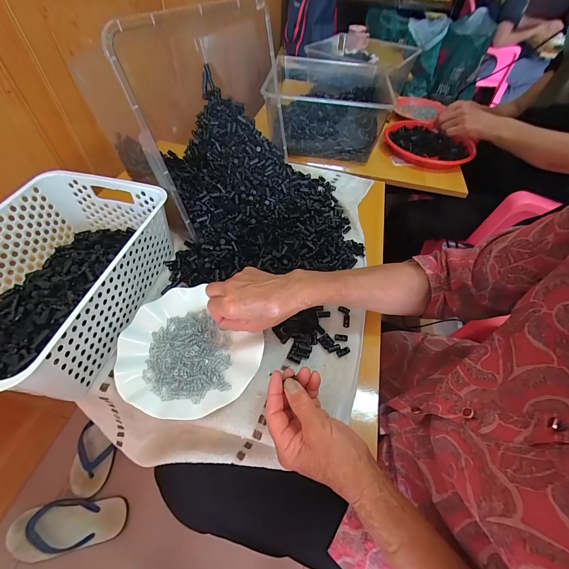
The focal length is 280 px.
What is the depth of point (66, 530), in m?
0.606
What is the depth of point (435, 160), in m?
0.744
